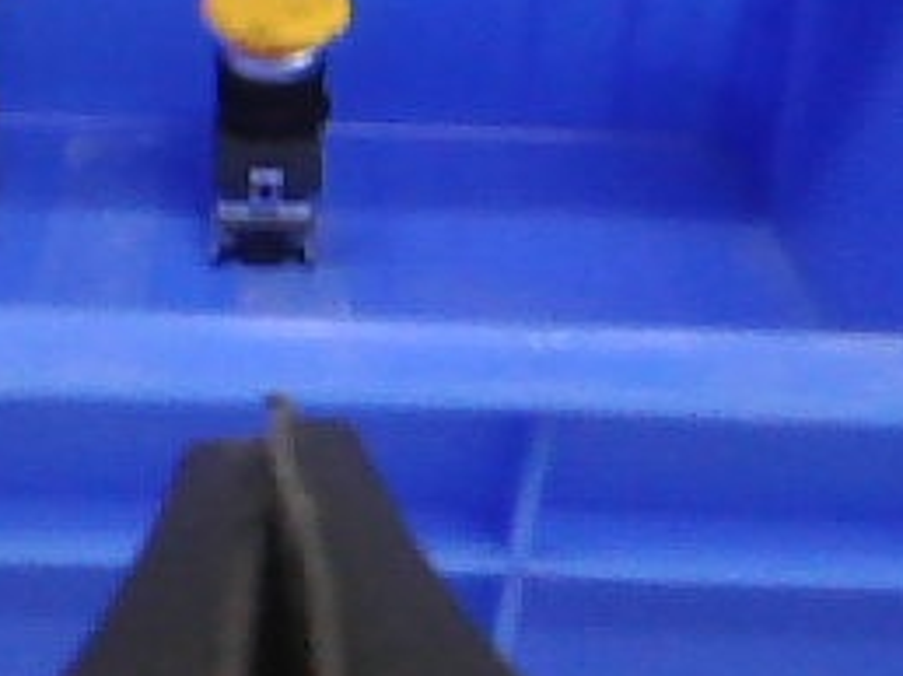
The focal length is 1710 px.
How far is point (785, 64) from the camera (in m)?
0.464
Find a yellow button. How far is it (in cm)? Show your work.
Pixel: (267, 5)
Edge pixels: (204, 8), (351, 8)
Span in the image = 351 - 204 = 147 px
Physical span ~ 3.6 cm
Distance = focal length * physical span / span in the image = 1710 * 3.6 / 147 = 41.9 cm
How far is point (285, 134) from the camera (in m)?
0.432
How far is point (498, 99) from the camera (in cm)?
50.0
